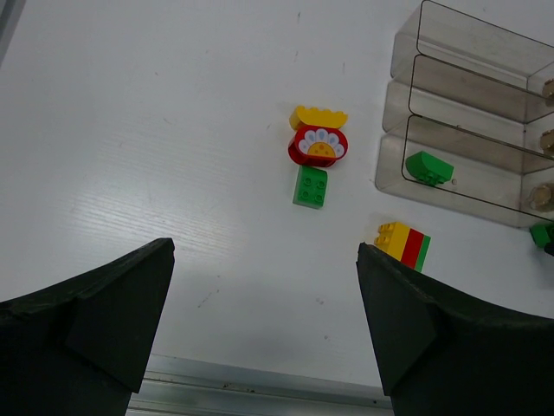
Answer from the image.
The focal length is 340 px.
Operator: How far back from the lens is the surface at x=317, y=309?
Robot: 387 millimeters
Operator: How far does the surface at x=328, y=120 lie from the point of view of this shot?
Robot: 388 millimeters
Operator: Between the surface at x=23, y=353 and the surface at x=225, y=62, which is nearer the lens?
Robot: The surface at x=23, y=353
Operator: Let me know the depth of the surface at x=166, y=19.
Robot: 398 millimeters
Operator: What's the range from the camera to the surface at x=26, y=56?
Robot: 359 millimeters
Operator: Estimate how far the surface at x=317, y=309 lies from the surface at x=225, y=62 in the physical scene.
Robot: 310 millimeters
